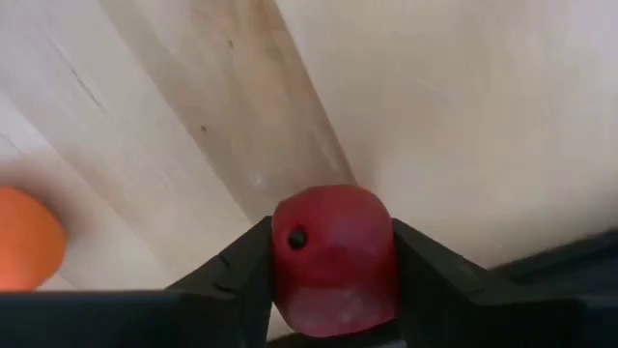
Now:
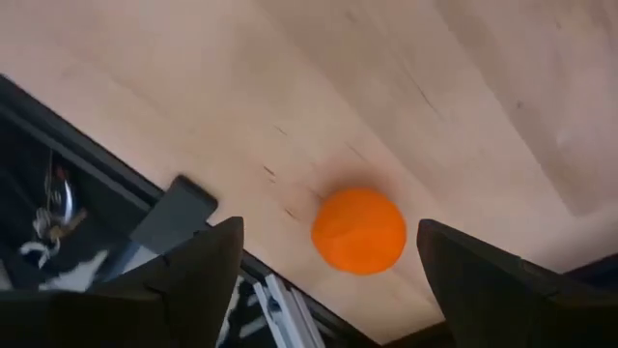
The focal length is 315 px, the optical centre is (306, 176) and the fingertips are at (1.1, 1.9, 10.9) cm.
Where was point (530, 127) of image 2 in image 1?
[218, 157]
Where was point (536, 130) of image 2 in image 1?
[226, 162]
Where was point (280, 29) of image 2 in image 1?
out of view
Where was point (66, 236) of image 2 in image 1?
out of view
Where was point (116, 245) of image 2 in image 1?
out of view
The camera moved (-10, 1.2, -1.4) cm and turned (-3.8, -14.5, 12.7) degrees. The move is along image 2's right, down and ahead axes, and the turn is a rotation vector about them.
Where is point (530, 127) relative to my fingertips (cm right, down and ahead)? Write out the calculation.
Same point in image 1: (218, 157)
Lens distortion: small
Corrected for the turn = (218, 157) rotated by (3.8, 14.5, -12.7) degrees = (295, 148)
Disparity in x = 295 - 530 = -235 px
Pixels from centre = 295 - 306 = -11 px
Depth = (focal length · move right - pixels from centre · move ahead) / disparity = (315 · (-10) - (-11) · (-1.4)) / (-235) = (-3150 - 15.4) / (-235) = -3165.4 / (-235) = 13.5 cm
Right of the camera = (x - centre x) · depth / focal length = (530 - 306) · 13.5 / 315 = 9.6 cm
Down from the camera = (y - centre y) · depth / focal length = (127 - 176) · 13.5 / 315 = -2.1 cm
Offset = (right, down, depth) - fingertips = (9.6, -2.1, 13.5) - (1.1, 1.9, 10.9) = (8.5, -4.0, 2.6) cm
Between the fingers? no
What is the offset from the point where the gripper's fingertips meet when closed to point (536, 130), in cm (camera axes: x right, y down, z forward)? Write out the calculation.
Same point in image 1: (226, 162)
Lens distortion: small
Corrected for the turn = (226, 162) rotated by (3.8, 14.5, -12.7) degrees = (303, 151)
Disparity in x = 303 - 536 = -233 px
Pixels from centre = 303 - 306 = -3 px
Depth = (focal length · move right - pixels from centre · move ahead) / disparity = (315 · (-10) - (-3) · (-1.4)) / (-233) = (-3150 - 4.2) / (-233) = -3154.2 / (-233) = 13.5 cm
Right of the camera = (x - centre x) · depth / focal length = (536 - 306) · 13.5 / 315 = 9.9 cm
Down from the camera = (y - centre y) · depth / focal length = (130 - 176) · 13.5 / 315 = -2.0 cm
Offset = (right, down, depth) - fingertips = (9.9, -2.0, 13.5) - (1.1, 1.9, 10.9) = (8.8, -3.9, 2.6) cm
Between the fingers? no
